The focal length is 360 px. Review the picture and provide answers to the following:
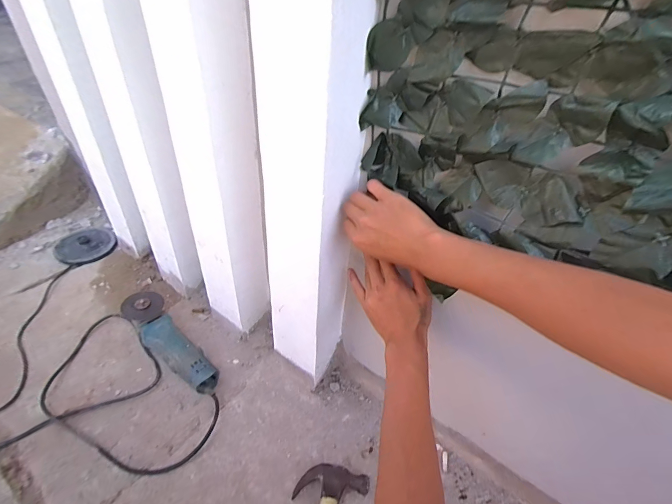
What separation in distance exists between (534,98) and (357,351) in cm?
51.4

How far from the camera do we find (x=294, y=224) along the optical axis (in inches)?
18.69

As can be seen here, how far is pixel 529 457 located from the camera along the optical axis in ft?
1.808

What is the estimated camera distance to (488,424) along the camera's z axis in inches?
22.37

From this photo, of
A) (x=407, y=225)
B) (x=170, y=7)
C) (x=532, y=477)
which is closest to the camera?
(x=407, y=225)

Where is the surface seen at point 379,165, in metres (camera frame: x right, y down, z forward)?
(0.055, -0.109, 0.451)

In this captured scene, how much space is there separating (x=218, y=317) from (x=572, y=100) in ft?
2.551

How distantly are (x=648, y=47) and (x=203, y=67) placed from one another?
1.492 feet

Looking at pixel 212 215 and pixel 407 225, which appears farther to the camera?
pixel 212 215

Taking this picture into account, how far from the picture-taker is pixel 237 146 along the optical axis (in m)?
0.553

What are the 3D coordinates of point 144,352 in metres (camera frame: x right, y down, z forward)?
(-0.405, 0.213, 0.754)

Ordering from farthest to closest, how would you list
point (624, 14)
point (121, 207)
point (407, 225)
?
1. point (121, 207)
2. point (407, 225)
3. point (624, 14)

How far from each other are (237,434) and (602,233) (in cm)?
62.7

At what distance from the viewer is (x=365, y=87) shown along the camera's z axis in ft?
1.325

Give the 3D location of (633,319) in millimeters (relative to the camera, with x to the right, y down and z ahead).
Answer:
(182, 41, 216)

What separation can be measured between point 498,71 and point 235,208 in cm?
42.7

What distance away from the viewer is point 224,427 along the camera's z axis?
644mm

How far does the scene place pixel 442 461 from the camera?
0.634 m

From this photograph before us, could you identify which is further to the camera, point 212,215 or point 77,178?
point 77,178

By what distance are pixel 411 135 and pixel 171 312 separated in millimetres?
670

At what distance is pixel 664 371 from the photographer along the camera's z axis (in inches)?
7.98

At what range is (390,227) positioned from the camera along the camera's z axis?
39.6 cm

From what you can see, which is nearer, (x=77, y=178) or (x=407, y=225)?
(x=407, y=225)
